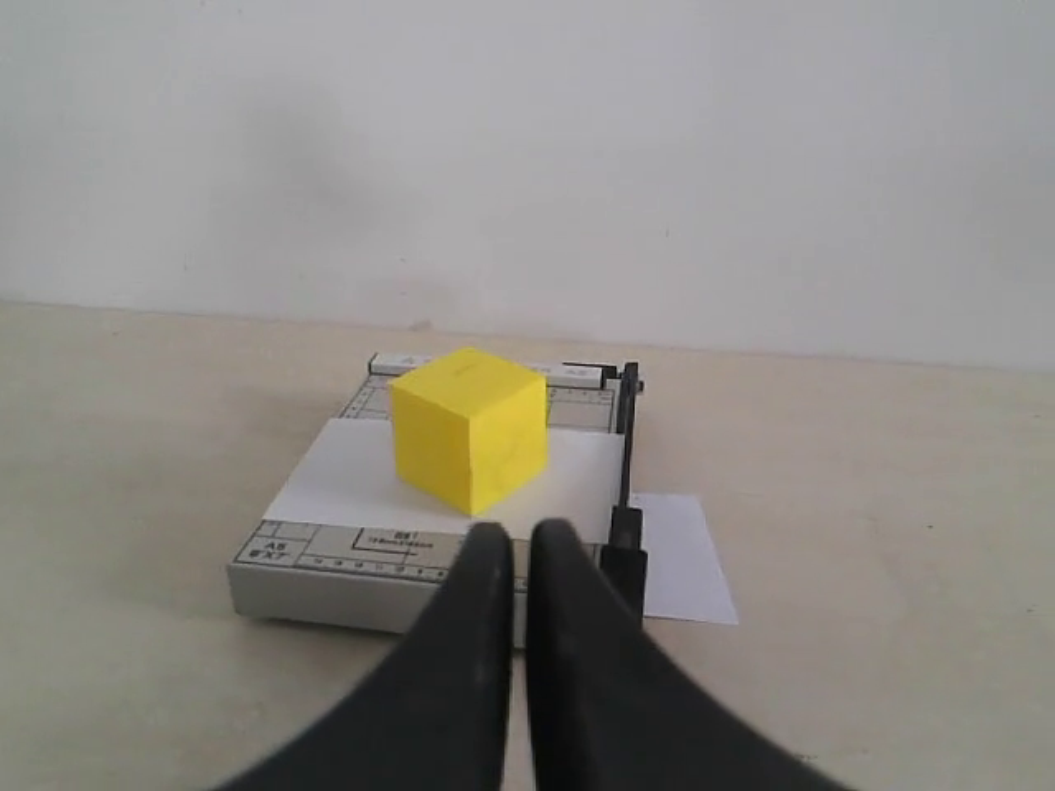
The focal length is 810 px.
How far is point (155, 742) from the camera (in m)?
0.349
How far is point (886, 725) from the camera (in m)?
0.347
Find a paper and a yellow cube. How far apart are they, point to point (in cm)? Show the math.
Paper: at (686, 589), depth: about 42.4 cm
Yellow cube: at (470, 407), depth: about 40.1 cm
Offset across the image: about 14.6 cm
Depth offset = 42.4 - 40.1 = 2.3 cm
Straight-line distance = sqrt(offset across the image^2 + depth offset^2) = sqrt(14.6^2 + 2.3^2) = 14.8 cm
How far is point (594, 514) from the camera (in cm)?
42.0
